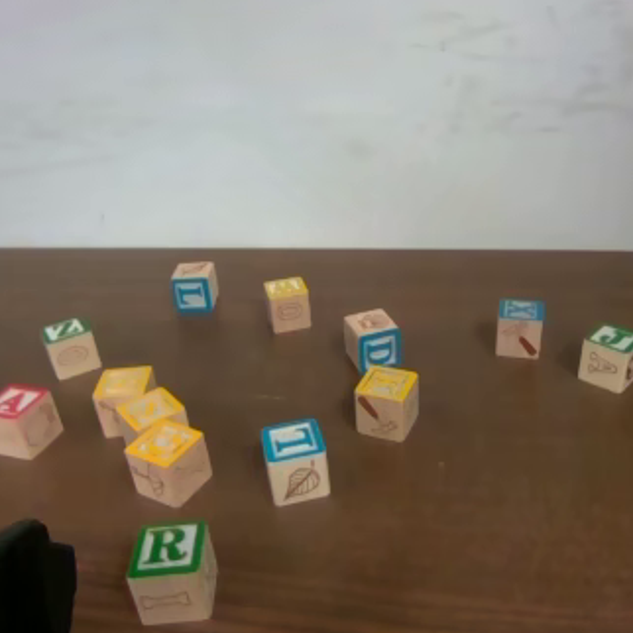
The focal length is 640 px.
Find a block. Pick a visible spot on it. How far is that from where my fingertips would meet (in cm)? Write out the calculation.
Where the fingertips would meet: at (366, 560), depth ≈ 9.5 cm
Block: at (170, 576), depth ≈ 26.7 cm
Ahead = object depth − fingertip depth = 26.7 − 9.5 = 17.2 cm
Right of the fingertips ≈ -8.3 cm
Down from the fingertips ≈ 7.1 cm
Distance = √(ahead² + right² + down²) = √(17.2² + (-8.3)² + 7.1²) = 20.4 cm
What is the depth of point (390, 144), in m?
0.593
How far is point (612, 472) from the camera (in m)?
0.351
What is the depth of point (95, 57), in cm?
58.0
